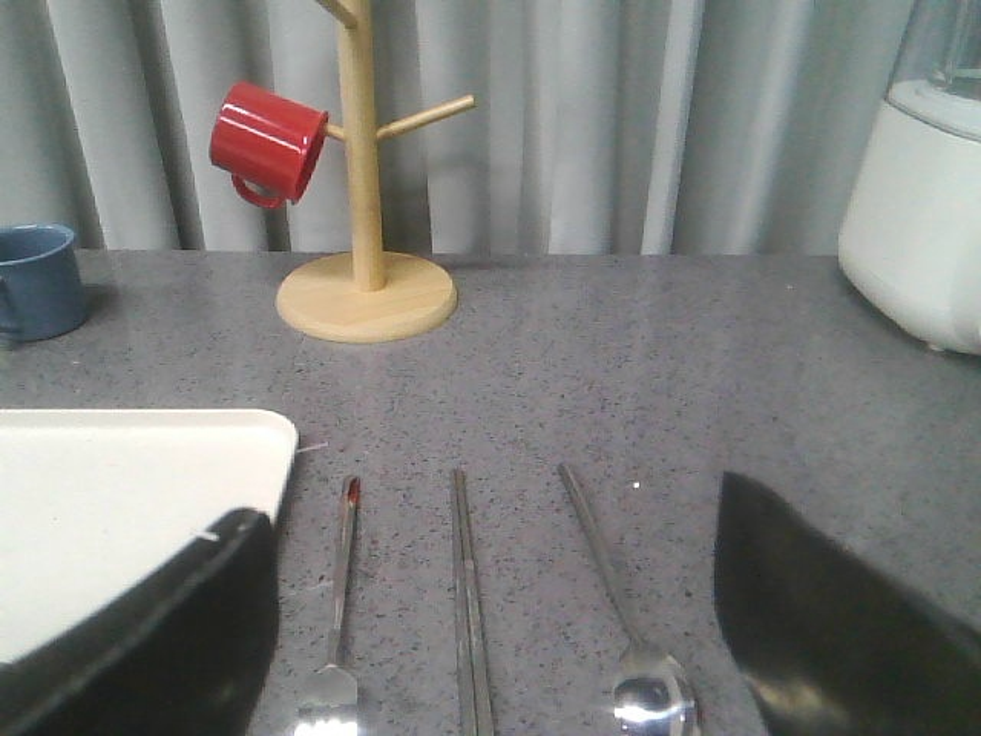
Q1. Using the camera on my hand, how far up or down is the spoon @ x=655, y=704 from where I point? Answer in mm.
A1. Down 187 mm

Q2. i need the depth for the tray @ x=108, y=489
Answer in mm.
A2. 431 mm

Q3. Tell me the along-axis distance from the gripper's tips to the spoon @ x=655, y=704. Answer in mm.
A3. 156 mm

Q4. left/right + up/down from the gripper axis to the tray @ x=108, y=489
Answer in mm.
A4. Left 219 mm; down 154 mm

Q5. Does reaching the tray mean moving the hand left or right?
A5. Left

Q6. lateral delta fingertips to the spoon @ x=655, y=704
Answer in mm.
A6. Right 69 mm

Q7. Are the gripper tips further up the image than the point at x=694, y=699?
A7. Yes

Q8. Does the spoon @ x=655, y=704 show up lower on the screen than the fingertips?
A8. Yes

